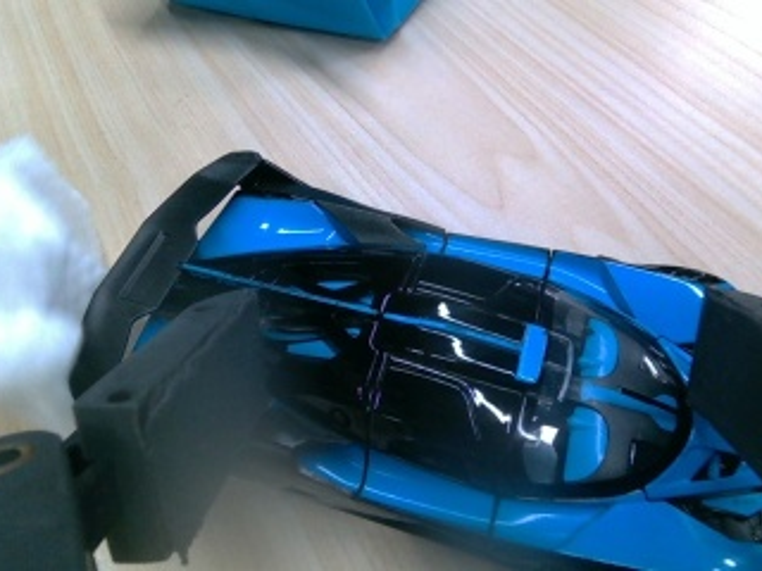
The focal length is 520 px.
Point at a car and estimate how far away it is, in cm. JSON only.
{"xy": [479, 358], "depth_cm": 9.3}
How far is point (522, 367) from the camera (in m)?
0.092
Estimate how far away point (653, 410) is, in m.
0.099
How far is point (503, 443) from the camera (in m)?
0.092
